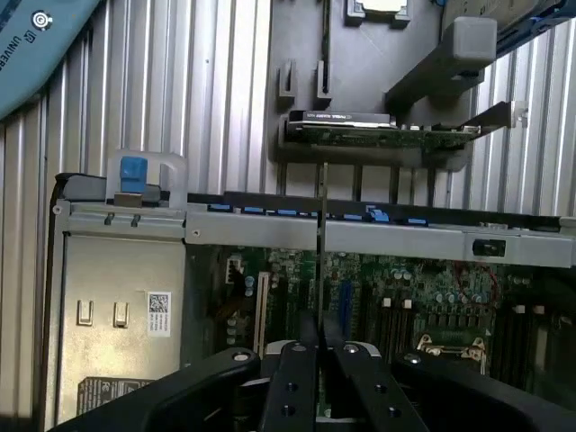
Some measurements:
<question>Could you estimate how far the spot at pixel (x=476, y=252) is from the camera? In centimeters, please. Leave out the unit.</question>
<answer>20</answer>
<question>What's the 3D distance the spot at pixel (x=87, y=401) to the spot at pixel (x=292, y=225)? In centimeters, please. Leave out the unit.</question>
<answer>15</answer>
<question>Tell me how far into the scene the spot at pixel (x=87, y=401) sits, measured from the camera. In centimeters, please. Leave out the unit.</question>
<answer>20</answer>
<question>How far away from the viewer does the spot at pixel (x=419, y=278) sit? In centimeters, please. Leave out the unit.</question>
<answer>36</answer>
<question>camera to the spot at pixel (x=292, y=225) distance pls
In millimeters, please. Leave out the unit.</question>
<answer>197</answer>
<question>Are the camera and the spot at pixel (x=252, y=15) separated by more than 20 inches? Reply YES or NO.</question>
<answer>NO</answer>
